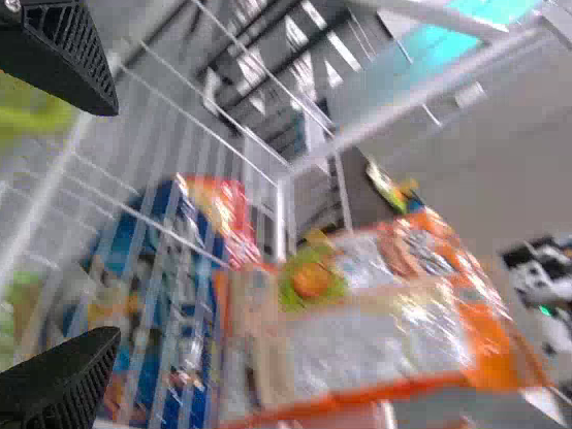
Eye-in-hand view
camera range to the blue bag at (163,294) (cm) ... 40.7
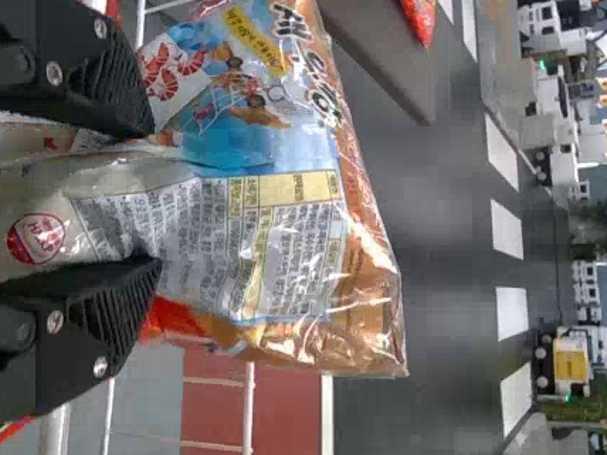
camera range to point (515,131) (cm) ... 681.3
